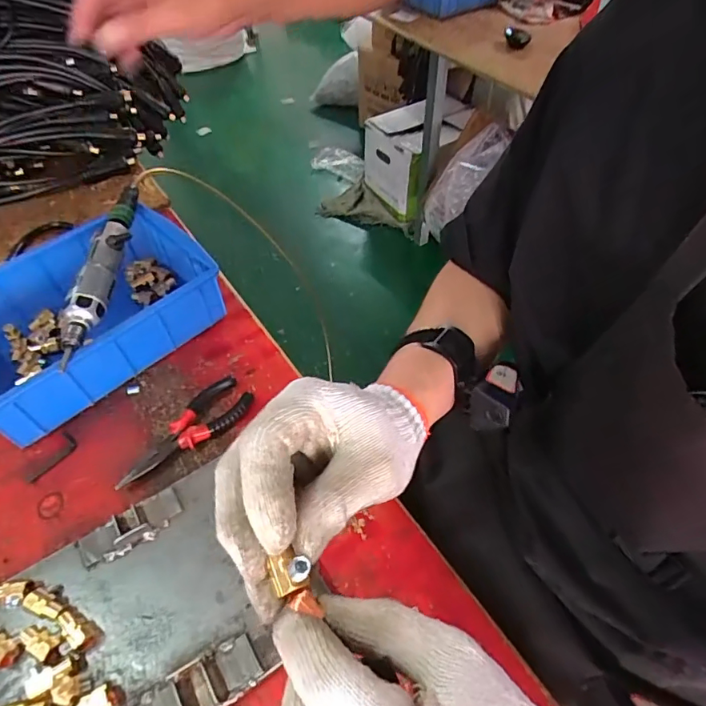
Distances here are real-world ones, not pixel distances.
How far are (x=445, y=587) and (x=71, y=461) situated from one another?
39.8 cm

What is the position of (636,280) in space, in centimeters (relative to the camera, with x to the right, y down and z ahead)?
(16.2, -4.1, 27.9)

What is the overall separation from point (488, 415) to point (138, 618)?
1.091ft

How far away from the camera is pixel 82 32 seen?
422mm

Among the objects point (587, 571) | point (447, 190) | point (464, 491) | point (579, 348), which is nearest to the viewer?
point (579, 348)

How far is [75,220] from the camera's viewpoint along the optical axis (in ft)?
2.485

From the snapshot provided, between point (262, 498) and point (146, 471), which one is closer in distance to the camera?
point (262, 498)

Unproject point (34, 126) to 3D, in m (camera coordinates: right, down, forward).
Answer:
(-0.527, -0.375, 0.805)

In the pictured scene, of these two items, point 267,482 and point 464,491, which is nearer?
point 267,482

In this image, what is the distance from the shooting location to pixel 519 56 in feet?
3.471

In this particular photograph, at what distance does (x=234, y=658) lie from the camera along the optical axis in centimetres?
38.5

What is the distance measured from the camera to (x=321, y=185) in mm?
2070

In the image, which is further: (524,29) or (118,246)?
(524,29)

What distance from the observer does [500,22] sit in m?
1.154

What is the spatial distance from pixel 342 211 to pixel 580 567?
174.7cm

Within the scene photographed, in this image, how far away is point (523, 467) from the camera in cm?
47.4

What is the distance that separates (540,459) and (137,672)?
385 millimetres

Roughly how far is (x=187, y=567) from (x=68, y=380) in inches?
9.08

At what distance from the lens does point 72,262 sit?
2.064 ft

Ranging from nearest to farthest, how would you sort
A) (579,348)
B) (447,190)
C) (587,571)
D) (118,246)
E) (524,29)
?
(579,348), (587,571), (118,246), (524,29), (447,190)

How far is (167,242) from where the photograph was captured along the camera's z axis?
65.1cm

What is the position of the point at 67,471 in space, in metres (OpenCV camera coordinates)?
(-0.296, 0.123, 0.505)

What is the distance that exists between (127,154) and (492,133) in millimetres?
1073
